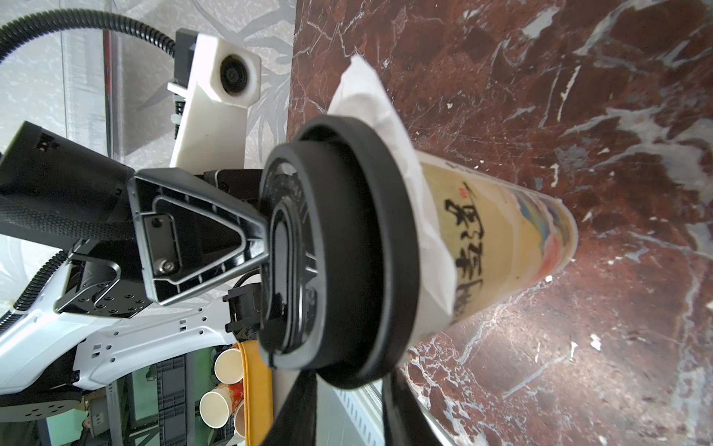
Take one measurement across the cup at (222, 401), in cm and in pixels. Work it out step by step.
Physical size ≈ 8.3 cm
Edge pixels: (209, 391), (234, 411)
Size in pixels = sqrt((234 - 209)^2 + (411 - 391)^2) = 32 px
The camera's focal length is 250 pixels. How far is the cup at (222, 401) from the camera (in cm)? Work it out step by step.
Depth = focal length * physical size / size in pixels = 250 * 8.3 / 32 = 64.8 cm
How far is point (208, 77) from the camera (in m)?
0.142
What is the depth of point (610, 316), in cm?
15.0
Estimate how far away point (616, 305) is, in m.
0.148
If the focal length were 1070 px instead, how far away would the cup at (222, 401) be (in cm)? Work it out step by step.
Depth = focal length * physical size / size in pixels = 1070 * 8.3 / 32 = 277.5 cm
